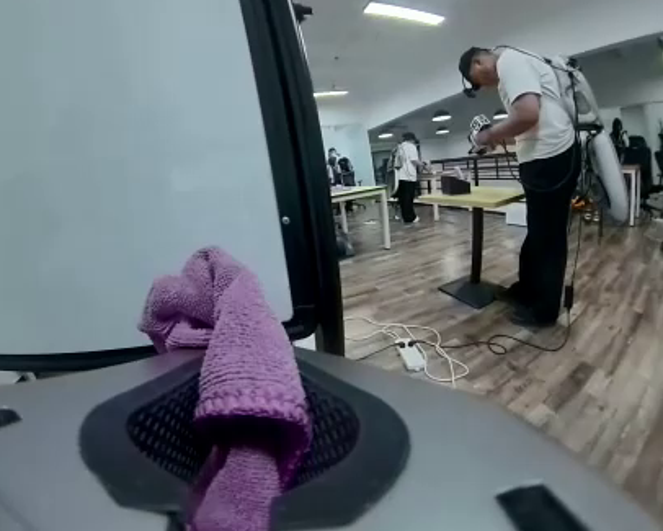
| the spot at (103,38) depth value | 3.3 inches |
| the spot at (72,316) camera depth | 5.3 inches |
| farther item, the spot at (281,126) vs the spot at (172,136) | The spot at (281,126) |
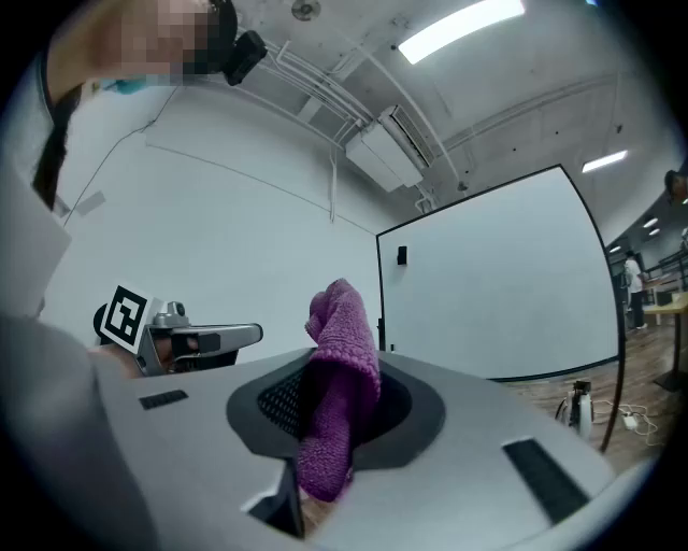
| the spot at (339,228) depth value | 60.5 inches |
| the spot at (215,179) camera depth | 33.8 inches |
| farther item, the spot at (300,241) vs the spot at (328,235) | The spot at (328,235) |
